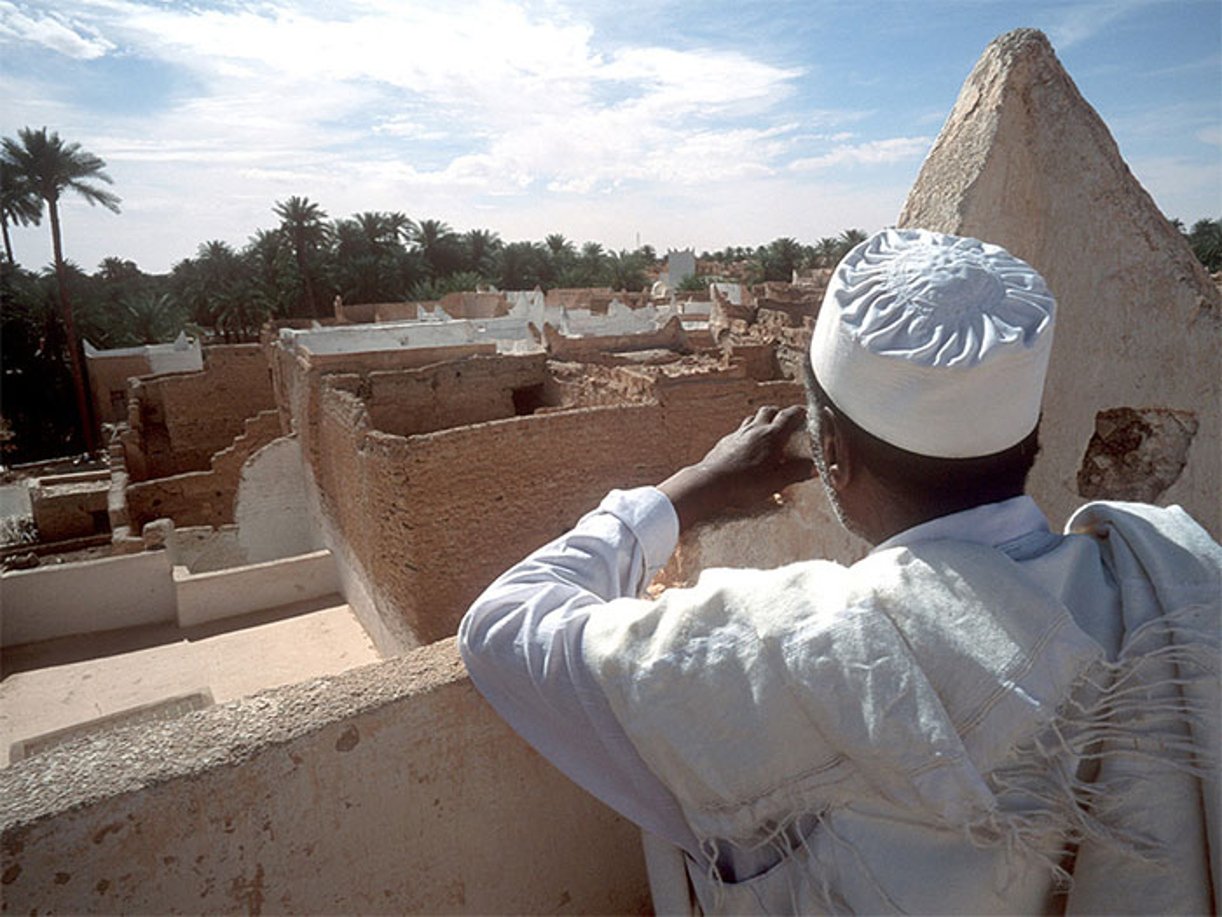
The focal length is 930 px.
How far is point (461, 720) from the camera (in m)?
1.058
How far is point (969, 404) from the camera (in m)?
0.731
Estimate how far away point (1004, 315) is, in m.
0.742
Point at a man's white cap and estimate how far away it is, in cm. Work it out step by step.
Position in the image: (936, 343)
Edges: (826, 294), (1043, 390)
Size in the image = sqrt((1043 - 826)**2 + (390 - 294)**2) = 237 px
Physical size ~ 19.0 cm
Depth = focal length * physical size / size in the image = 930 * 19.0 / 237 = 74.6 cm
